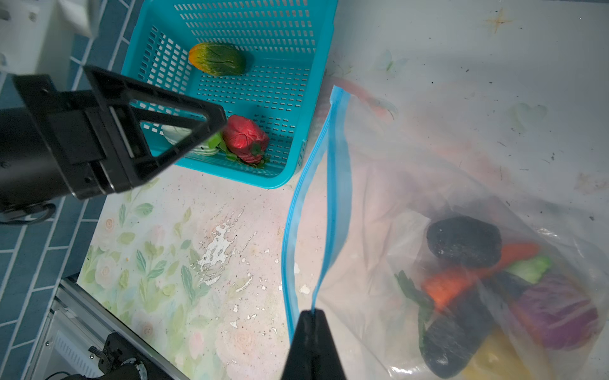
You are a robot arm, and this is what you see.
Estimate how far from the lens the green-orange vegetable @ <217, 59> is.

Around 398 millimetres.

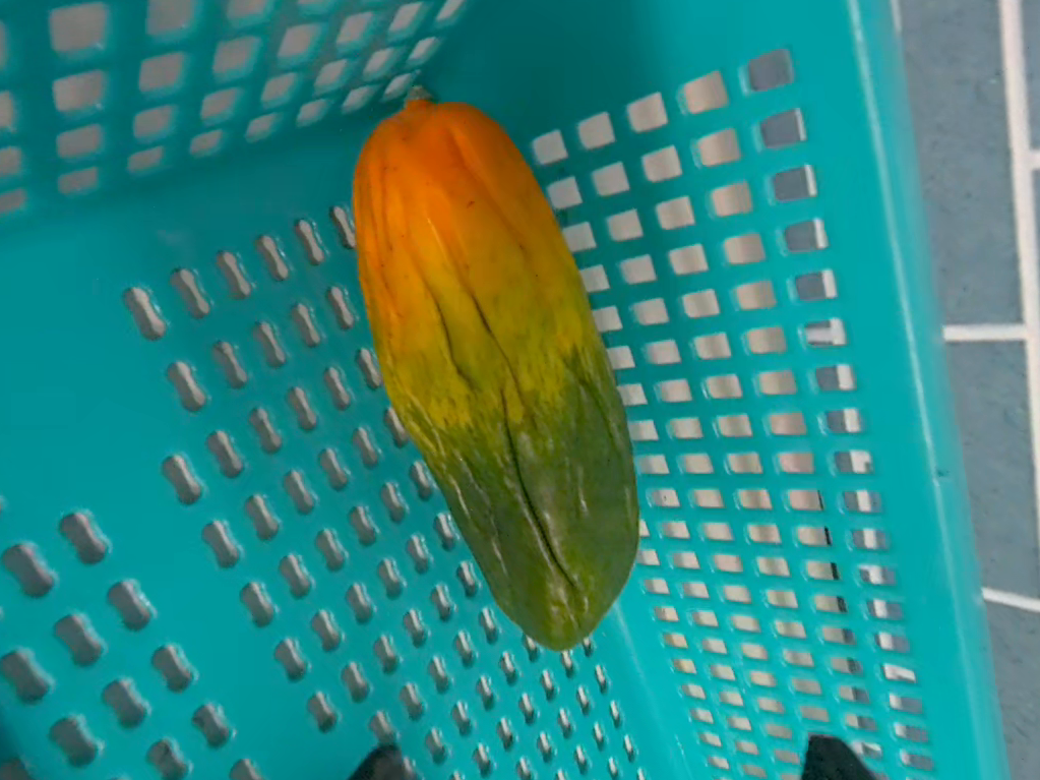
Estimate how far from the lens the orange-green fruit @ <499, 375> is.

Around 144 millimetres.

